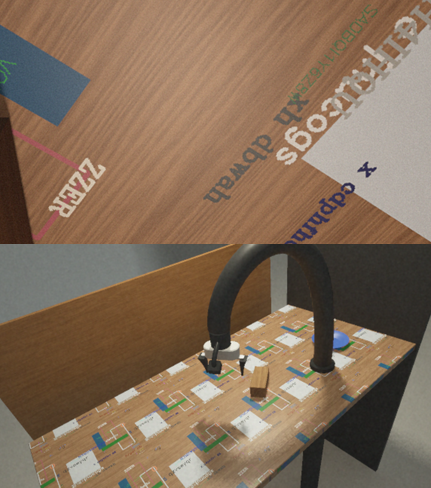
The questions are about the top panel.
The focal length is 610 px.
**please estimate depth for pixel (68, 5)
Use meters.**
roughly 0.208 meters

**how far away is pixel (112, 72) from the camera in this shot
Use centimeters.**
roughly 22.1 centimeters

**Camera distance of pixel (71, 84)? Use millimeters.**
roughly 223 millimeters

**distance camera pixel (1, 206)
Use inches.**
roughly 8.6 inches

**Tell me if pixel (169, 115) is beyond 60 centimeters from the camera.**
no

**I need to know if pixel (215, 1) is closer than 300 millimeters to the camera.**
yes

